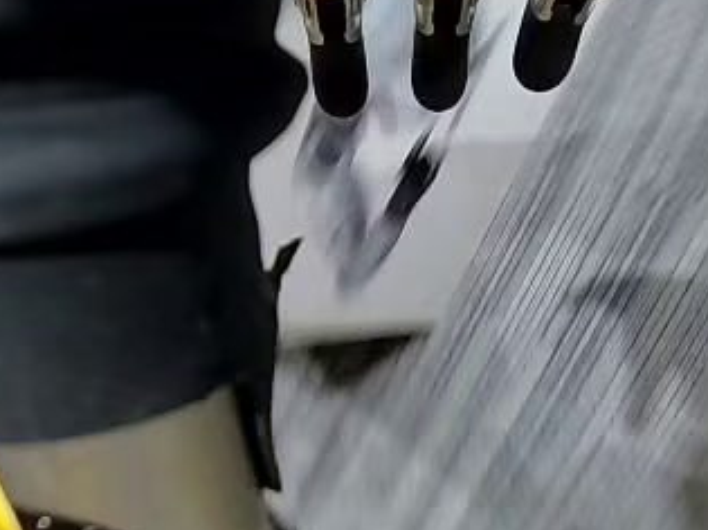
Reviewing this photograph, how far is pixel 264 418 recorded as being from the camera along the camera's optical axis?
0.073 m

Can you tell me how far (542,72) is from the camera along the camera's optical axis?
155 mm

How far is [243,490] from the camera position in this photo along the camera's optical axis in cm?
7.0

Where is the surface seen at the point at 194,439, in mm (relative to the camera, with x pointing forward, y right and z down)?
(64, -14, 16)

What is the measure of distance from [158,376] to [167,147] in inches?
0.80

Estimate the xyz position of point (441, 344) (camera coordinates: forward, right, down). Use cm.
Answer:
(60.3, 7.9, 6.9)

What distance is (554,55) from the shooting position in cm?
14.8

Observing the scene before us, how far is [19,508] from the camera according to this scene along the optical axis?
0.068 meters

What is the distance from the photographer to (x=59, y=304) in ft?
0.181

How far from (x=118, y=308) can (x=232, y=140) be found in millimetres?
17

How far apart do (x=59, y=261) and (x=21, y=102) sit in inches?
0.48

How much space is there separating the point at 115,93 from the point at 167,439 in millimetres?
31

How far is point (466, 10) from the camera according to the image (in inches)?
5.92

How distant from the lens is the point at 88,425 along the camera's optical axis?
0.197 ft

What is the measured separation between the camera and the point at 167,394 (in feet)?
0.201

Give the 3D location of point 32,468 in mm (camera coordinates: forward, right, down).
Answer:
(63, -28, 18)
